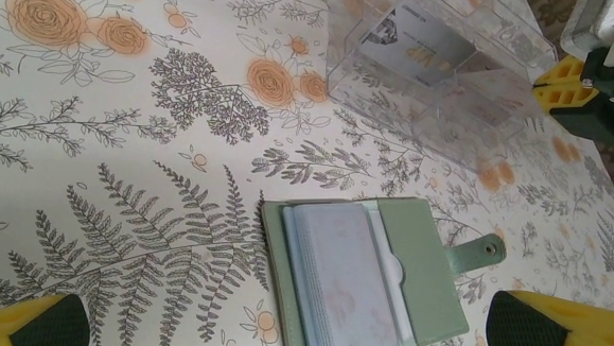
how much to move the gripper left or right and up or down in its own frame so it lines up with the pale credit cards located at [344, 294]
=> right by 1.5 inches, down by 4.4 inches
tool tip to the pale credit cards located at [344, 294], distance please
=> approx. 6.6 inches
